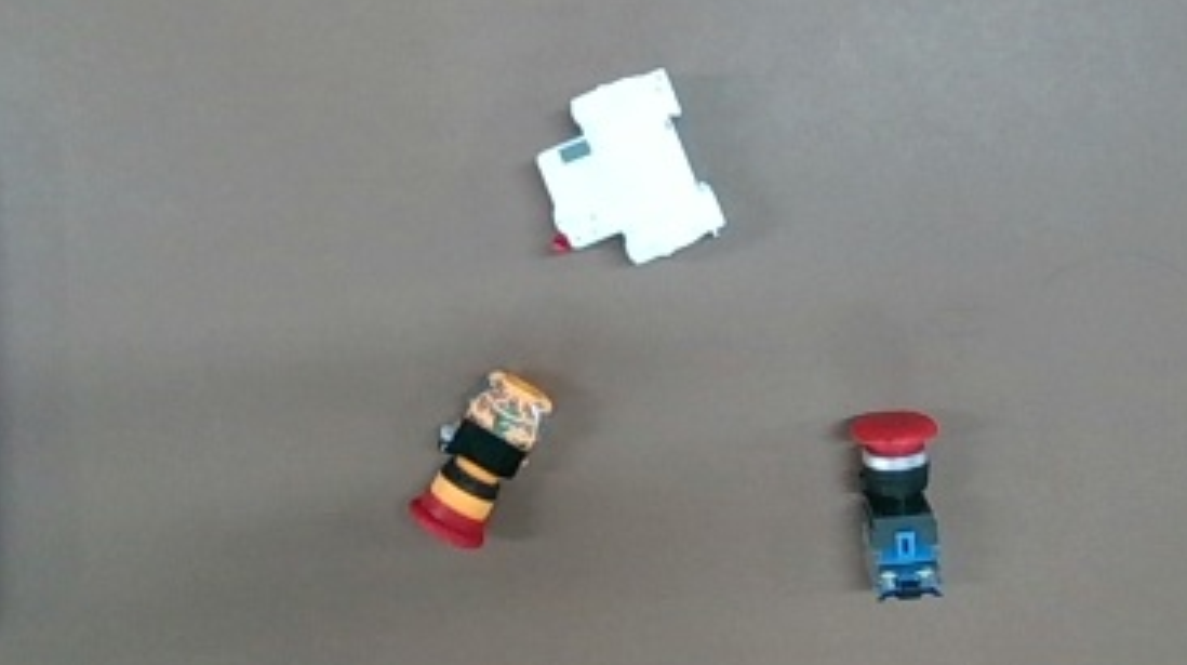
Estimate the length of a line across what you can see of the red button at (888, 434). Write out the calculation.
Real size ≈ 3.7 cm
Endpoints: (851, 434), (935, 434)
Size in the image = 935 - 851 = 84 px
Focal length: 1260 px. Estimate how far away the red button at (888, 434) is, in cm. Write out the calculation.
Distance from the camera = focal length · real size / size in the image = 1260 · 3.7 / 84 = 55.5 cm
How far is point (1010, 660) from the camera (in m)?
0.59
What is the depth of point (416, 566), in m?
0.59
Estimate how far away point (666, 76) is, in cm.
57.3
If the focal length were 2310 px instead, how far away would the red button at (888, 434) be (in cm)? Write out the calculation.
Distance from the camera = focal length · real size / size in the image = 2310 · 3.7 / 84 = 101.8 cm
